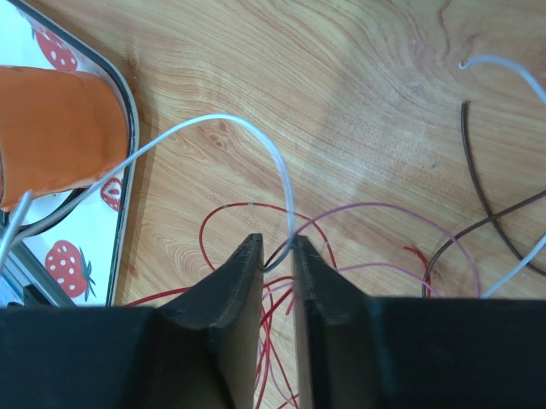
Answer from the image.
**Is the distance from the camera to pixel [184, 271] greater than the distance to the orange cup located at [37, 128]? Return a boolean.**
true

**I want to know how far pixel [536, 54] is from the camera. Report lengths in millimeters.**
127

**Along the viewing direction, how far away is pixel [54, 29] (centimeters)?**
27.5

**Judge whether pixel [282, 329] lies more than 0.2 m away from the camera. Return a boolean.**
true

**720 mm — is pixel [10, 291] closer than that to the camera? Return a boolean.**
true

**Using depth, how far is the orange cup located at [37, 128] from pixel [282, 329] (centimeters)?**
19.5

